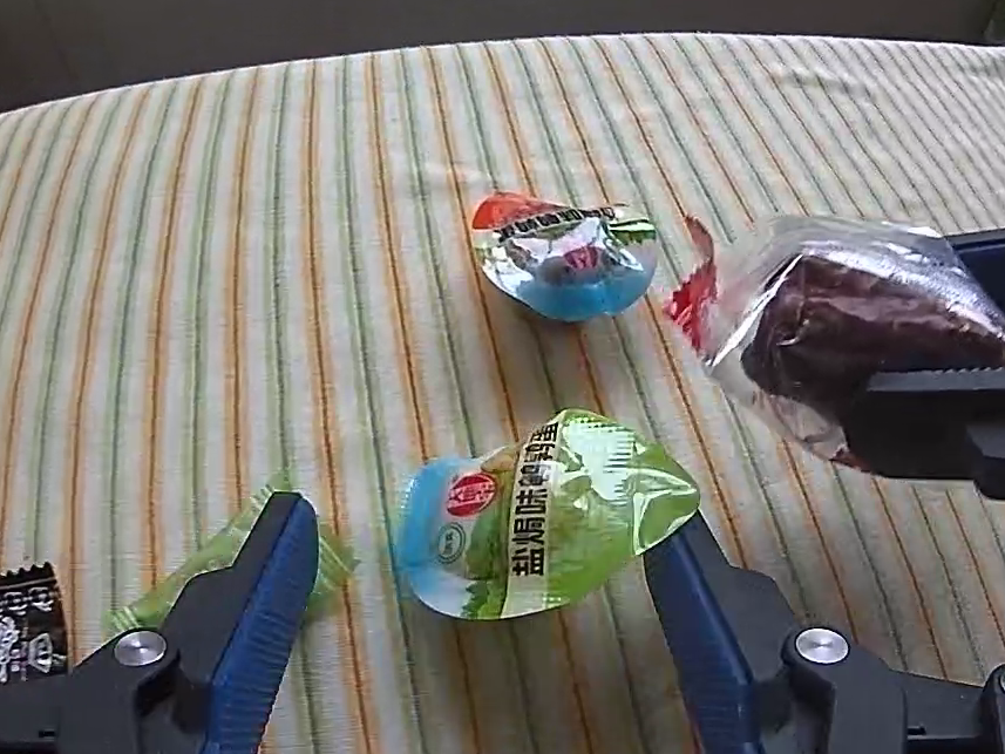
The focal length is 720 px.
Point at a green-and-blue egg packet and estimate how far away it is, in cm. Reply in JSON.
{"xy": [543, 528], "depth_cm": 10.7}
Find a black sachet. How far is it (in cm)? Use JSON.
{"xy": [9, 627], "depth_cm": 10.7}
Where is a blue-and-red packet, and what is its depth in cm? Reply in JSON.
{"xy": [566, 270], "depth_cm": 14.6}
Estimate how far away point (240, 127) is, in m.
0.198
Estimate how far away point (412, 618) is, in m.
0.122
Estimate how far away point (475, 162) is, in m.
0.192
